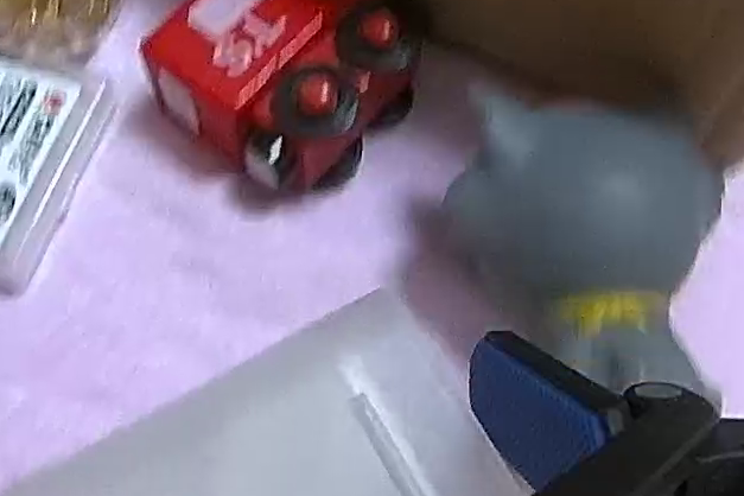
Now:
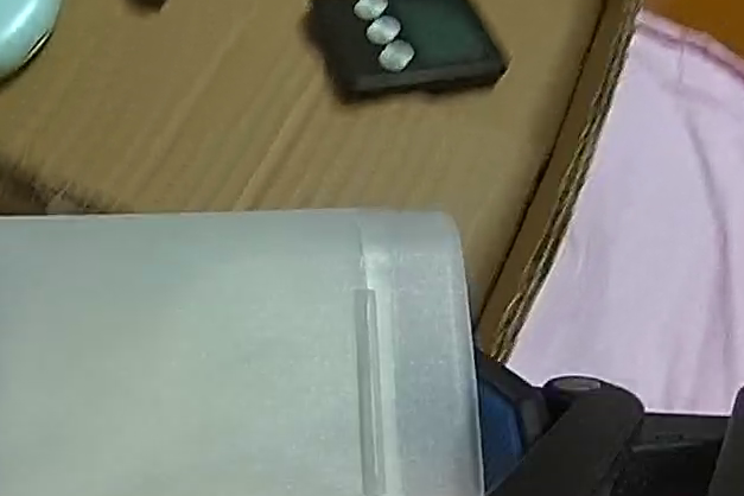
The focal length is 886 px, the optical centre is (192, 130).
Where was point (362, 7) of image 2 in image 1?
out of view
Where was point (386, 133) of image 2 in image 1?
out of view
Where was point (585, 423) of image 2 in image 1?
on the gripper
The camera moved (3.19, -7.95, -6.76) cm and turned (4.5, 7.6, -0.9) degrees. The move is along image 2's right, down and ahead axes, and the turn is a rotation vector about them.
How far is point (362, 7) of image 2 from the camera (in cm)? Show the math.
In image 1: out of view, so can't triangulate
Estimated depth ≈ 33.7 cm
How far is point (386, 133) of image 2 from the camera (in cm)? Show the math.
In image 1: out of view, so can't triangulate
Estimated depth ≈ 31.9 cm
